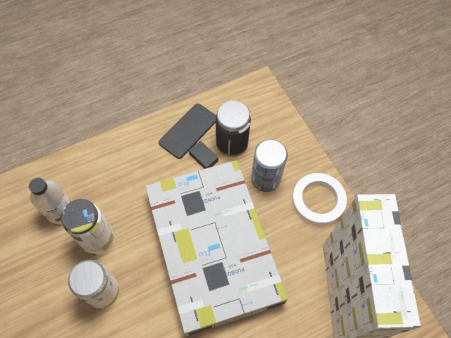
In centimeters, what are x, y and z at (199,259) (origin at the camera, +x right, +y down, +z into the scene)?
(-5.1, 17.3, 88.7)

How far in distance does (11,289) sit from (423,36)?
2.012 meters

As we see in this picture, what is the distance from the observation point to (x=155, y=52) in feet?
6.872

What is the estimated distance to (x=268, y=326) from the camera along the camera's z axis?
886mm

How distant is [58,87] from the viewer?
2007 mm

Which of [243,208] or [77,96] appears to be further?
[77,96]

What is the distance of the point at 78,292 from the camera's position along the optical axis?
31.13 inches

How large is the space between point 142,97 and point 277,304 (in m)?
1.325

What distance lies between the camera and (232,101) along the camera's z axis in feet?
3.134

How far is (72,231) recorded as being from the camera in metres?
0.811

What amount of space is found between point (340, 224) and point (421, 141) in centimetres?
126.6

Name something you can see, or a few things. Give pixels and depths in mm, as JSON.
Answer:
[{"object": "bottle", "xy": [48, 199], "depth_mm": 869}, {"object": "box", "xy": [214, 248], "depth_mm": 897}]

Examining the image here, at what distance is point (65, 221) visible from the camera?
81.8cm

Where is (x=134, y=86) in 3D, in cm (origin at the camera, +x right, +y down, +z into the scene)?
(-39.6, -35.7, 201.2)

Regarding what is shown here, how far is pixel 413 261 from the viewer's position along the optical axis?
1.688 m

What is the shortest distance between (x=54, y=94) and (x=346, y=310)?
162.8cm

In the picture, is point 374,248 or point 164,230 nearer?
point 374,248

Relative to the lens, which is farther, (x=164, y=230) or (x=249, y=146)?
(x=249, y=146)
